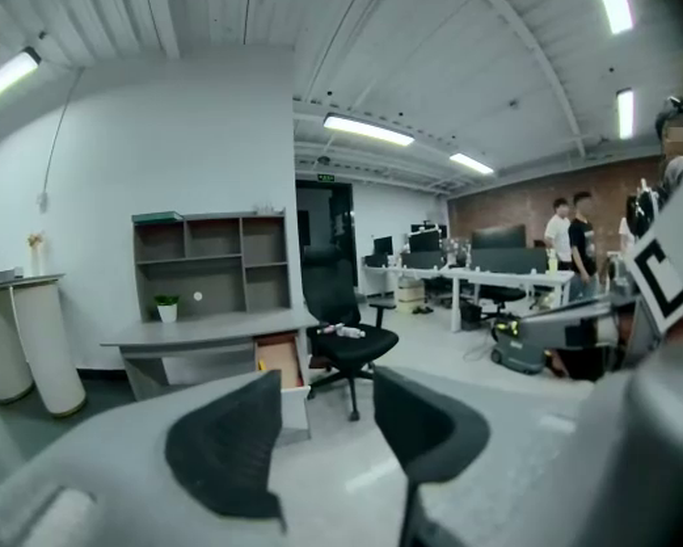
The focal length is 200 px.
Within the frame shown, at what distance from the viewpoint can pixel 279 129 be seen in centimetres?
112.5

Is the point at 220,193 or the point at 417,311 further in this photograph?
the point at 417,311

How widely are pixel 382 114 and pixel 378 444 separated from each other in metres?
3.233

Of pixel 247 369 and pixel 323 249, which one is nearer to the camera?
pixel 247 369

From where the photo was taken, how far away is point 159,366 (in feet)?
2.651

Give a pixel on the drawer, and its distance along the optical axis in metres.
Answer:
(275, 361), 0.804 metres

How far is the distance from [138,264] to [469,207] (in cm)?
582.4

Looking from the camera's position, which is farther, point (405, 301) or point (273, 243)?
point (405, 301)

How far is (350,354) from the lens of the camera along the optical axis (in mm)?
1102

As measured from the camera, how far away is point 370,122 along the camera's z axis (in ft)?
5.933

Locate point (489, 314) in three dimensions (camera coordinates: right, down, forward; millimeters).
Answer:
(1960, 531, 2302)

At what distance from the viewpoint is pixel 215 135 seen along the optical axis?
952 millimetres

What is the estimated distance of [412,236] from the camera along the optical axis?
9.433ft

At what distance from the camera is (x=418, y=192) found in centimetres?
475.8

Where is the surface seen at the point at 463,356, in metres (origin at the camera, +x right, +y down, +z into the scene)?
(1.177, 0.784, 1.687)

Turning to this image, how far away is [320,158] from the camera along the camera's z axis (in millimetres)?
2634

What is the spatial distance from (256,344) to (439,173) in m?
4.398

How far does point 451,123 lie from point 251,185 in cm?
283.2
